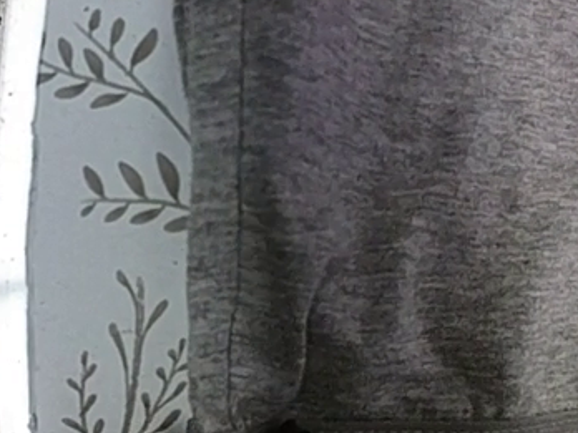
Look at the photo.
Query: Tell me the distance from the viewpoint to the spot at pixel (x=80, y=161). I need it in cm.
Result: 9.8 cm
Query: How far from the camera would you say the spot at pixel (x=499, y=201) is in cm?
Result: 10.9 cm
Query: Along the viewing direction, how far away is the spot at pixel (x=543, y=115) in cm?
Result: 11.2 cm
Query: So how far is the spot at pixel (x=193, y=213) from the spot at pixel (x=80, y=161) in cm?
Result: 2.3 cm
